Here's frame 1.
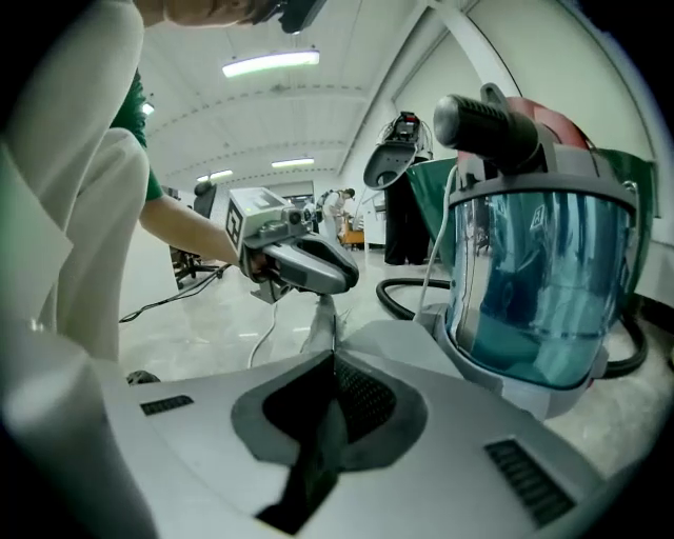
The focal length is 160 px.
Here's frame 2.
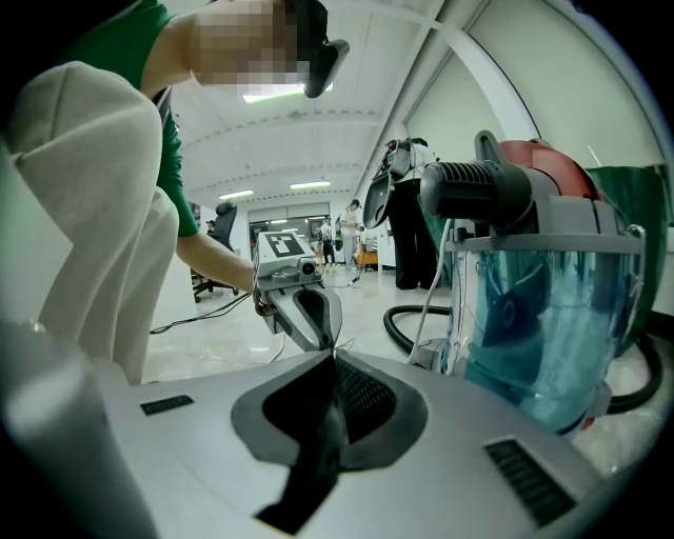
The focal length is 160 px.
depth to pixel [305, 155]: 328.4 cm
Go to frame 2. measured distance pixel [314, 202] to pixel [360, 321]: 528.1 cm
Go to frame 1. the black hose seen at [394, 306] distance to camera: 48.1 cm
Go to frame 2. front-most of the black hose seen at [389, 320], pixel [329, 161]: the black hose seen at [389, 320]
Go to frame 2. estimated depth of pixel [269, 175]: 388.5 cm
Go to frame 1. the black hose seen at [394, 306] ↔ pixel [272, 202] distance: 44.1 cm
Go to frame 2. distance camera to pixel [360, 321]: 71.2 cm
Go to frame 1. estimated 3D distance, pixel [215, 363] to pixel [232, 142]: 457.1 cm
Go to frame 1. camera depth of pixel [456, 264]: 22.4 cm
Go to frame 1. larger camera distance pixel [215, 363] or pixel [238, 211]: pixel [215, 363]
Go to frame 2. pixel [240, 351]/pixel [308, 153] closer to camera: pixel [240, 351]
